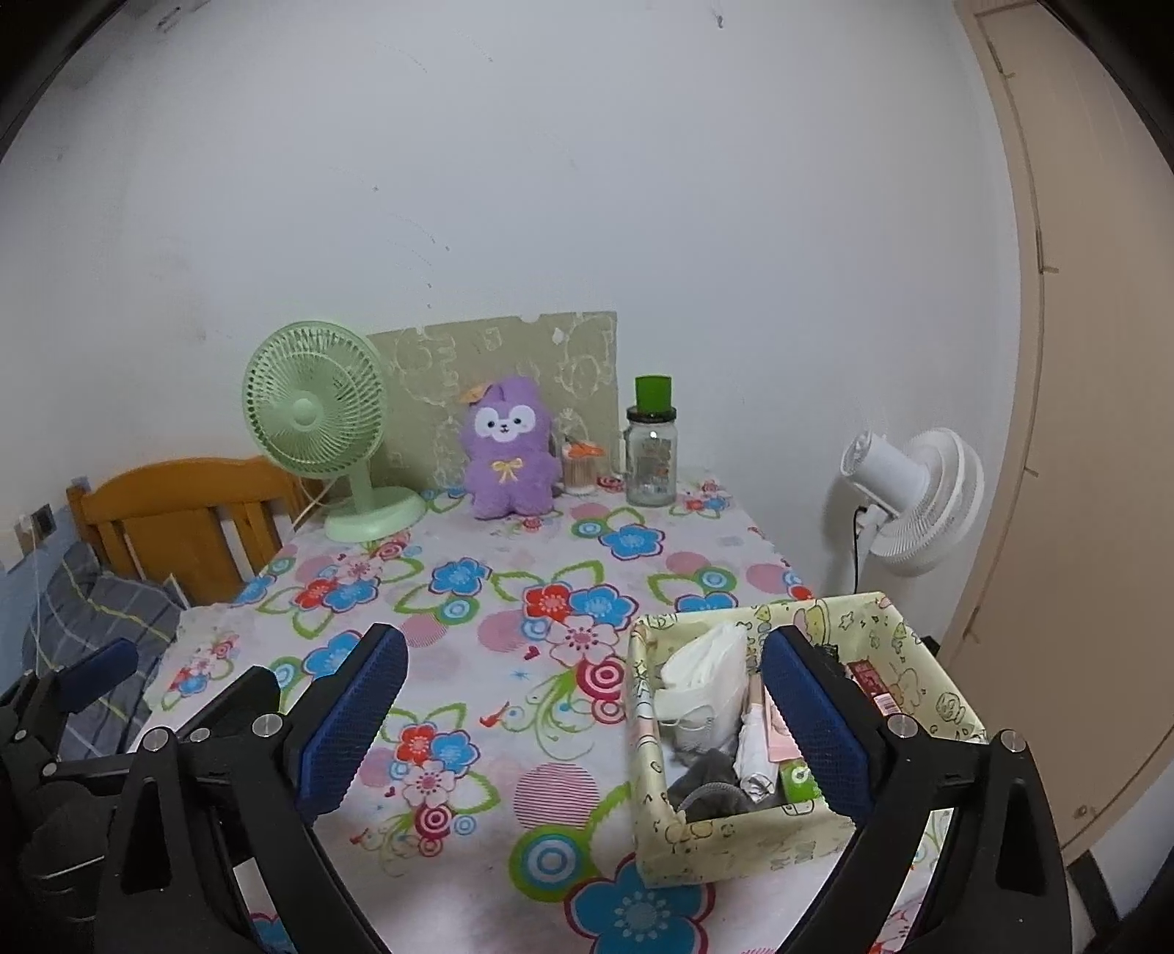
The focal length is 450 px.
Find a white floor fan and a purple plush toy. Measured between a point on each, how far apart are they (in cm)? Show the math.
White floor fan: pixel (923, 492), depth ≈ 62.7 cm
Purple plush toy: pixel (511, 472), depth ≈ 63.6 cm
Difference in the image plane ≈ 69.5 cm
Depth difference = 63.6 - 62.7 = 0.9 cm
Total distance = √(difference in the image plane² + depth difference²) = √(69.5² + 0.9²) = 69.5 cm
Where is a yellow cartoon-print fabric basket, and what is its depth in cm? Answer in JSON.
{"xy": [674, 853], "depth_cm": 14.4}
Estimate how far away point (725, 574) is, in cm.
49.4
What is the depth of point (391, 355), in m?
0.679
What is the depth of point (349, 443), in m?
0.524
